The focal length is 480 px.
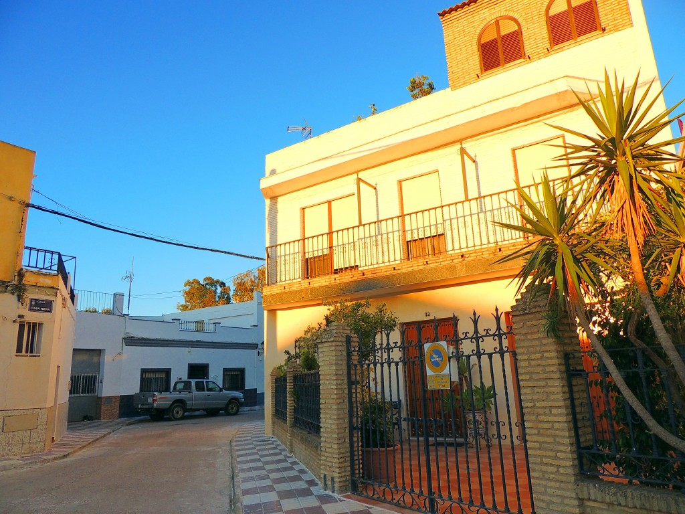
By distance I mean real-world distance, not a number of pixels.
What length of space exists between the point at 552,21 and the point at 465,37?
218 cm

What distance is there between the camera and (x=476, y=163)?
38.4ft

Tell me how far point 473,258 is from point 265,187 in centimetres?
713

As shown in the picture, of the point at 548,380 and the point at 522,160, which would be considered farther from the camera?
the point at 522,160

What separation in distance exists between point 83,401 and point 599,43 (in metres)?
22.7

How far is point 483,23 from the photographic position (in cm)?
1267

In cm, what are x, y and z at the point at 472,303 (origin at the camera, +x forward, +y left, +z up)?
(1082, -294, -105)

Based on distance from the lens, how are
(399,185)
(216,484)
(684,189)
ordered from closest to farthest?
(684,189) → (216,484) → (399,185)

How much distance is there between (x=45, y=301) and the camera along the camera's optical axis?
496 inches

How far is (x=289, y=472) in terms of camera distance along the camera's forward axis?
8.26 m

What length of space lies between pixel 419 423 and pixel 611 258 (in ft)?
23.3

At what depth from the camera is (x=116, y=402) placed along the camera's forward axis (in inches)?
856

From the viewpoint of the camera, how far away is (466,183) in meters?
11.7

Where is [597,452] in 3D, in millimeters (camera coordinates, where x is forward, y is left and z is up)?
(4023, -2137, -1637)

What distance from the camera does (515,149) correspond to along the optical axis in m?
11.3

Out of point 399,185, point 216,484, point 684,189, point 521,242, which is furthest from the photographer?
point 399,185

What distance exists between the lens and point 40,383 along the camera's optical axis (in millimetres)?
12031

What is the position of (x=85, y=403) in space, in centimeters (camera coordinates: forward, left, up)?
(2094, 1124, -641)

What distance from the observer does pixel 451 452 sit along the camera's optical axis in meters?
8.74

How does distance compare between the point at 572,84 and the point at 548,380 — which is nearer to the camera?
the point at 548,380

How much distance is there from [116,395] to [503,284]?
61.8 ft

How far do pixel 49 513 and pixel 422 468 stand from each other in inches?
211

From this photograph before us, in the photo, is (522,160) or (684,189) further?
(522,160)
